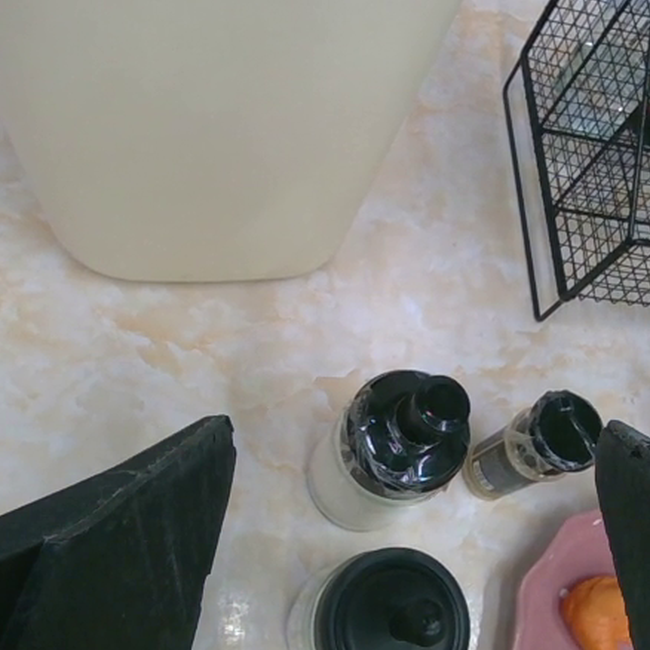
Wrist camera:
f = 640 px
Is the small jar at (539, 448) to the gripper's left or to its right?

right

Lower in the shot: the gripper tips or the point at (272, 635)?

the point at (272, 635)

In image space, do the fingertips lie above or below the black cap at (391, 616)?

above

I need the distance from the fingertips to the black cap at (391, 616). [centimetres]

13.6 centimeters

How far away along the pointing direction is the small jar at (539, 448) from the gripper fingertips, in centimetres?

8.6 centimeters

